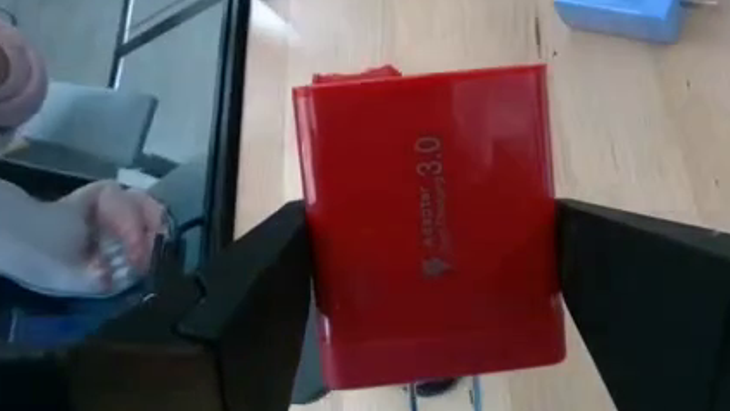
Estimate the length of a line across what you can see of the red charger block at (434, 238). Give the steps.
Physical size ~ 5.3 cm
Opposite edges: (418, 76), (449, 375)
Size in the image = sqrt((449 - 418)**2 + (375 - 76)**2) = 301 px
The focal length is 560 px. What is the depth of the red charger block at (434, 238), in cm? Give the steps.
Distance from the camera = focal length * physical size / size in the image = 560 * 5.3 / 301 = 9.9 cm
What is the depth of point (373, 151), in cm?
9.6
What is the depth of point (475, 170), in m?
0.097
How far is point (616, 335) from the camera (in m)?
0.082
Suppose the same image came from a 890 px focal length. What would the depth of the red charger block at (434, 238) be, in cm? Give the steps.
Distance from the camera = focal length * physical size / size in the image = 890 * 5.3 / 301 = 15.7 cm
